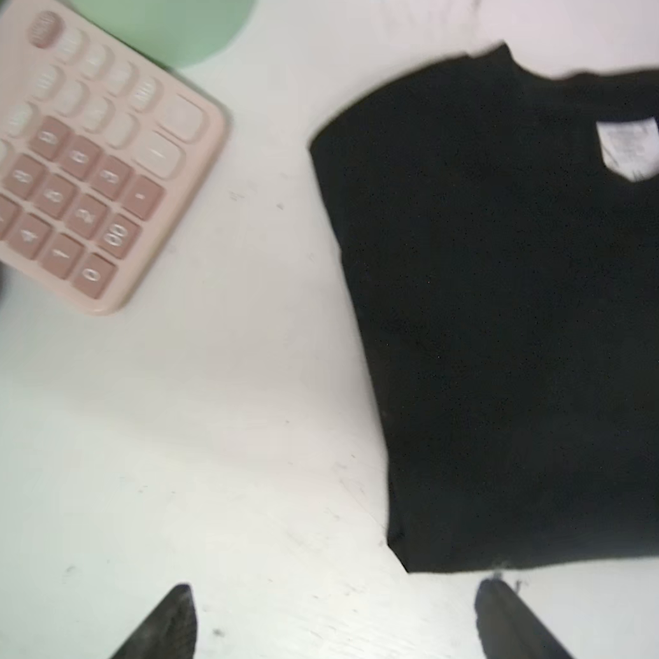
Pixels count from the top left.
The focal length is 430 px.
### how far ahead of the gripper tips is the pink calculator along its axis
A. 7 in
B. 3 in
A

### how far ahead of the gripper tips is the black tee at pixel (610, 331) along its axis
A. 4 in
B. 5 in
C. 7 in
B

### What is the lateral distance, with direction, from the gripper tips to the black tee?
A. 5 in to the left
B. 5 in to the right
B

